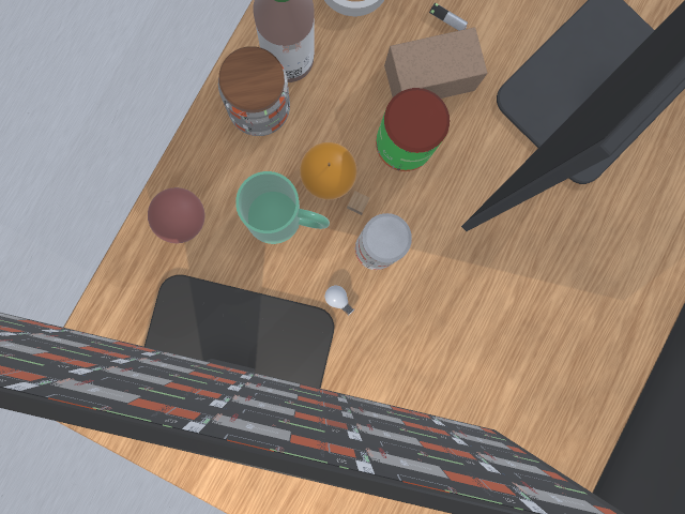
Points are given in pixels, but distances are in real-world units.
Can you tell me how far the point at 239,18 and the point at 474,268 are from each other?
3.371 ft

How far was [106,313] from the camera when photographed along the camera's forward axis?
2.738 ft

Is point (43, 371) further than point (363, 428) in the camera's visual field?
No

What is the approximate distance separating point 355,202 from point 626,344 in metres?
0.385

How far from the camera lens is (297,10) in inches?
27.74

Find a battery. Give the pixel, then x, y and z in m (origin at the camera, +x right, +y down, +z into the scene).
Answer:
[447, 17], at (0.135, -0.305, 0.870)

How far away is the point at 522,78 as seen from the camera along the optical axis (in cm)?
87.1

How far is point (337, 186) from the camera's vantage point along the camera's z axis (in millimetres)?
804

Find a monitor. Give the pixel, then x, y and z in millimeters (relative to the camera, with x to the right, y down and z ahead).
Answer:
(268, 405), at (-54, 108, 495)

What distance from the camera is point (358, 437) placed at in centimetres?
44.9

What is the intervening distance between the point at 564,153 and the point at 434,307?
399mm

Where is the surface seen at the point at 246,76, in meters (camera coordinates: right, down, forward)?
(-0.106, -0.200, 0.755)

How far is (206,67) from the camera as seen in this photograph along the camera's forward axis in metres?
1.592

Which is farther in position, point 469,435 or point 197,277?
point 197,277

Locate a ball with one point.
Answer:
(176, 215)

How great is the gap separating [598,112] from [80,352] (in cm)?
43.9

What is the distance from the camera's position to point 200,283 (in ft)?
2.731

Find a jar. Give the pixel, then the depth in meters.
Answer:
[255, 90], 0.754 meters

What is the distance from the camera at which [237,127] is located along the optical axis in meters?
0.860

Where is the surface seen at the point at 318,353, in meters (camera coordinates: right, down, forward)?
(-0.029, 0.118, 0.832)
